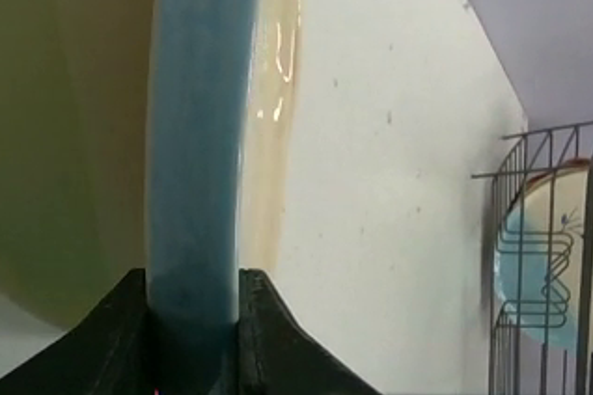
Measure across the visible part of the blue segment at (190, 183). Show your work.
Physical size ≈ 1.3 cm
Endpoints: (148, 181), (238, 186)
Size in pixels = √((238 − 148)² + (186 − 181)²) = 90 px
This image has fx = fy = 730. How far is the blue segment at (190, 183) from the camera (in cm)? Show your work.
Depth = focal length × physical size ÷ size in pixels = 730 × 1.3 ÷ 90 = 10.5 cm
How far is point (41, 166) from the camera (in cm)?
19.6
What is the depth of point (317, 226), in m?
0.386
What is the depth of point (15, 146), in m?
0.188
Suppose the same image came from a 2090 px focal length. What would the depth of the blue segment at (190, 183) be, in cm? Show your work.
Depth = focal length × physical size ÷ size in pixels = 2090 × 1.3 ÷ 90 = 30.2 cm
